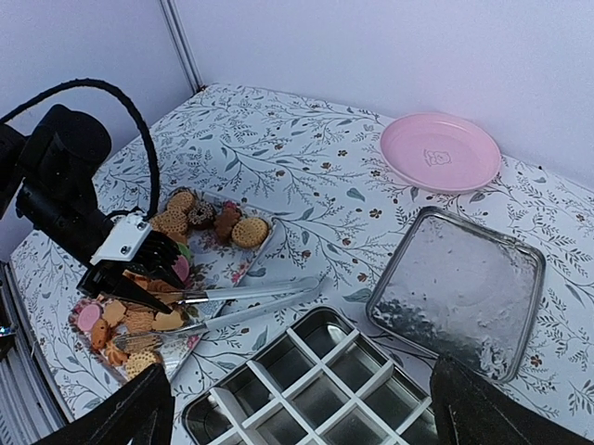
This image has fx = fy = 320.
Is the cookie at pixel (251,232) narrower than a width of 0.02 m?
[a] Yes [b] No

[b] No

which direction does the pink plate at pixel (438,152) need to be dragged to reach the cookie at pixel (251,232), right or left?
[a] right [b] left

[b] left

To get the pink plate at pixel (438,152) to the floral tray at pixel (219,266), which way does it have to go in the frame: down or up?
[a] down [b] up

[a] down

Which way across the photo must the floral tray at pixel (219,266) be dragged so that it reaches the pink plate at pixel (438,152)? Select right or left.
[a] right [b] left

[a] right

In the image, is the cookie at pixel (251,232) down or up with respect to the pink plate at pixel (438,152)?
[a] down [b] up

[a] down

